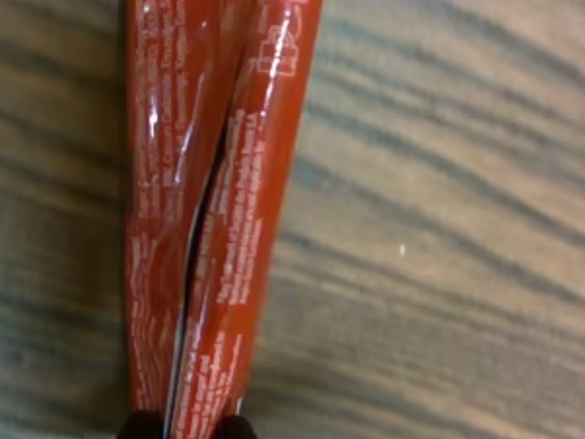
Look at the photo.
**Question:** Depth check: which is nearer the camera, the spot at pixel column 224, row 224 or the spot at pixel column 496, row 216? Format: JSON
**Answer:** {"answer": "spot at pixel column 224, row 224"}

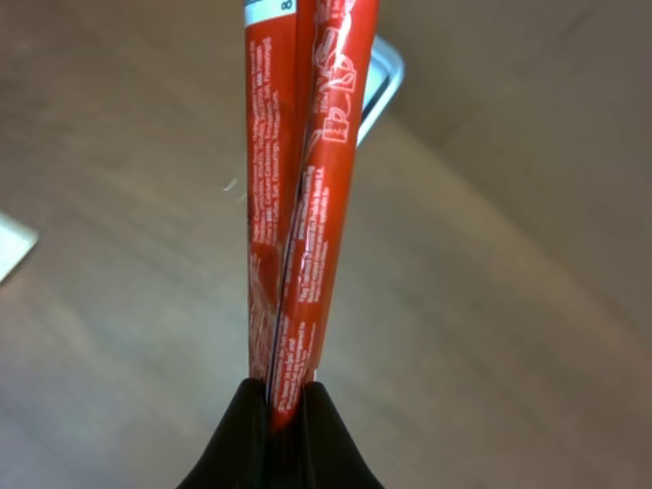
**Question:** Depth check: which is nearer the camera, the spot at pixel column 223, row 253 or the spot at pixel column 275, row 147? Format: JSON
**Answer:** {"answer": "spot at pixel column 275, row 147"}

